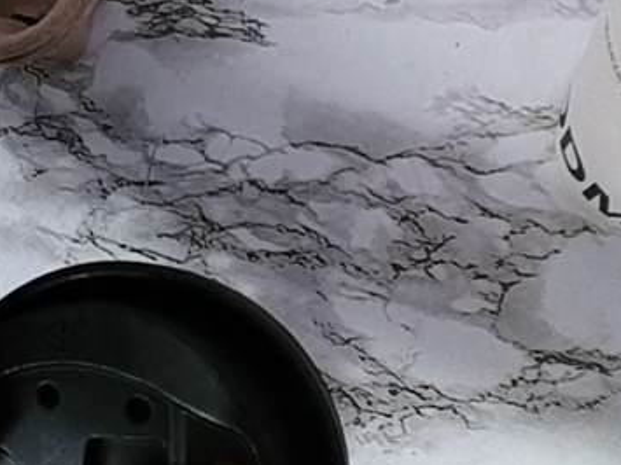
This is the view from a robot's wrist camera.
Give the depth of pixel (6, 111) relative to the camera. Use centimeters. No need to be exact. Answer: 25 centimeters
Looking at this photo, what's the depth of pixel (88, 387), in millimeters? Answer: 97 millimeters
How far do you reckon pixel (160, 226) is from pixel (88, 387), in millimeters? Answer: 141 millimeters
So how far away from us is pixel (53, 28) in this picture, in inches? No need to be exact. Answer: 8 inches
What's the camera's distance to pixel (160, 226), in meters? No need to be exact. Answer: 0.23 meters
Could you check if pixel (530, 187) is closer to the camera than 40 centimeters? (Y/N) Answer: Y
